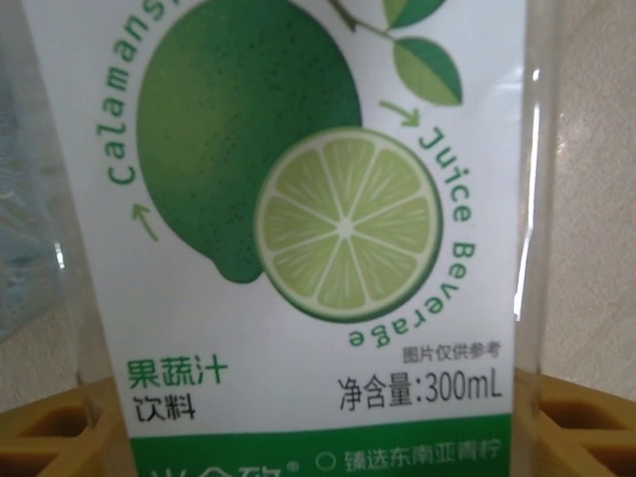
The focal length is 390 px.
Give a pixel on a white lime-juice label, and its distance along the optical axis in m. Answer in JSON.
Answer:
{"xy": [329, 200], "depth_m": 0.044}

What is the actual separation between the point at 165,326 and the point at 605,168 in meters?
0.094

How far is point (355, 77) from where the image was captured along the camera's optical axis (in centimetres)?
4.1

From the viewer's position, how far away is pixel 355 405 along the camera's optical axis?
50 mm

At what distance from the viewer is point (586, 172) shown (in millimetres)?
84

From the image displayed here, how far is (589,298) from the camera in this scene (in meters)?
0.092

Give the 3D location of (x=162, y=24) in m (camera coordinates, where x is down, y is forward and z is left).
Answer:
(-0.022, 0.039, 0.016)

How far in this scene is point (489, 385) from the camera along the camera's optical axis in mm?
49

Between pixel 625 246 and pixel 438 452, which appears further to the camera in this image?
pixel 625 246

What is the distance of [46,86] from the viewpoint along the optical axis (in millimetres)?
41

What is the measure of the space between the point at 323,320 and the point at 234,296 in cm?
1.1

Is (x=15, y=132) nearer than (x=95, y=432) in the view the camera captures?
No

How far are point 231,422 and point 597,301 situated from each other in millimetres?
89

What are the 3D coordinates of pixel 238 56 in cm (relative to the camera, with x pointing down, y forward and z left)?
(-1.9, 4.0, 0.8)

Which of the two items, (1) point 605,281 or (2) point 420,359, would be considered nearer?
(2) point 420,359

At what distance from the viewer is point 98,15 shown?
39 millimetres

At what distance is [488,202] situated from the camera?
0.146ft

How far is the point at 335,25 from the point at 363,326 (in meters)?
0.034
